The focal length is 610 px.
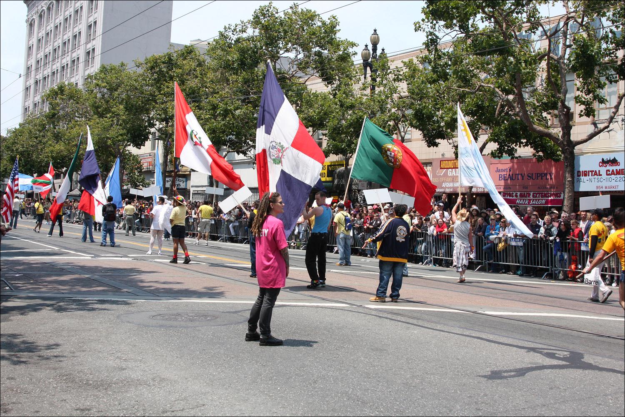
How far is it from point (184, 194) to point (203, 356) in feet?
150

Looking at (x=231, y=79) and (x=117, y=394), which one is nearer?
(x=117, y=394)

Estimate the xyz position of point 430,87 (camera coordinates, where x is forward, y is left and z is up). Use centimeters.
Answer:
(2288, -444, 455)

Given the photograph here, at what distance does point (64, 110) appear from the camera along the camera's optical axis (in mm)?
55156

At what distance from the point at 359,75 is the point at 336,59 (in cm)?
175

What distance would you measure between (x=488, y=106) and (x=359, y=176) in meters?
9.20

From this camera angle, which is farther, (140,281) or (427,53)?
(427,53)

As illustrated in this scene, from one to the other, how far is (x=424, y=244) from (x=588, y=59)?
717 centimetres

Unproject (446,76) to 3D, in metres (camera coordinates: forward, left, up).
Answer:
(20.94, -4.59, 4.54)

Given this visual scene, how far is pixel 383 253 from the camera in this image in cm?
954

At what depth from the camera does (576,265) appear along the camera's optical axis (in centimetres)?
1505

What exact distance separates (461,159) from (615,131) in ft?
43.4

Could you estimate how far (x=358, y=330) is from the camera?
24.1 feet

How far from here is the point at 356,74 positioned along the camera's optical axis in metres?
31.1

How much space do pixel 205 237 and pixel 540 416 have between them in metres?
25.4

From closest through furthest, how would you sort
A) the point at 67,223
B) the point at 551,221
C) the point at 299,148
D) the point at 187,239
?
the point at 299,148 → the point at 551,221 → the point at 187,239 → the point at 67,223

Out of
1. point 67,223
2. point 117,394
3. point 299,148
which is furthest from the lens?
point 67,223

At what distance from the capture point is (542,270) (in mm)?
16219

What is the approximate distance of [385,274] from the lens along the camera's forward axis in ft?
31.4

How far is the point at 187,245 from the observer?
2341 cm

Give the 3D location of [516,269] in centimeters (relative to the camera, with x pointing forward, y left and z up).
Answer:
(1691, -568, -168)

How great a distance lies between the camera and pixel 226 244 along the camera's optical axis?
82.0ft

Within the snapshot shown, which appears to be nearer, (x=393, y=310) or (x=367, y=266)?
(x=393, y=310)
